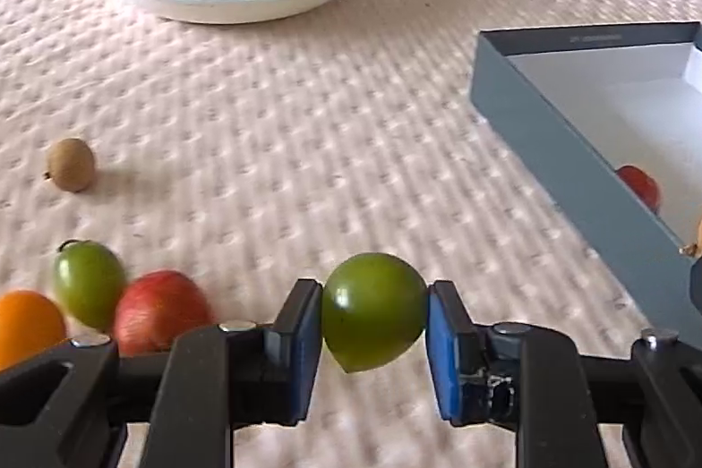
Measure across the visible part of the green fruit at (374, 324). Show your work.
Actual size: about 2.7 cm
Edge pixels: (374, 253), (374, 369)
Size in the image = 369 - 253 = 116 px
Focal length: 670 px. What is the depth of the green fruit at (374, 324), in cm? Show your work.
Distance = focal length * actual size / size in the image = 670 * 2.7 / 116 = 15.6 cm
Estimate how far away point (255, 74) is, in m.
0.377
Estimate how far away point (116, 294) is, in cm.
21.6
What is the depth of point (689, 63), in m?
0.416
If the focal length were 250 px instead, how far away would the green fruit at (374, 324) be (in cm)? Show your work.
Distance = focal length * actual size / size in the image = 250 * 2.7 / 116 = 5.8 cm
